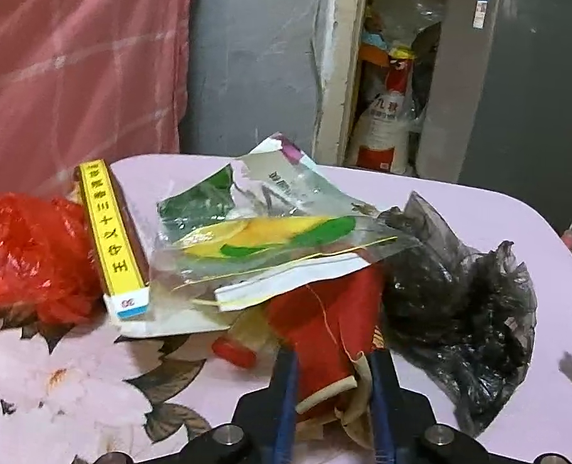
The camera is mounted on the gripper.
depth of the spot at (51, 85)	0.269 m
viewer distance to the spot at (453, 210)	0.311 m
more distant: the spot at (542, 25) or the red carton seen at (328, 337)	The spot at (542, 25)
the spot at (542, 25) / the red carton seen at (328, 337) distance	1.042 m
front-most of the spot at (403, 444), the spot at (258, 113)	The spot at (403, 444)
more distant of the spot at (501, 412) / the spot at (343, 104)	The spot at (343, 104)
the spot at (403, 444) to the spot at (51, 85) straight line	0.348 m
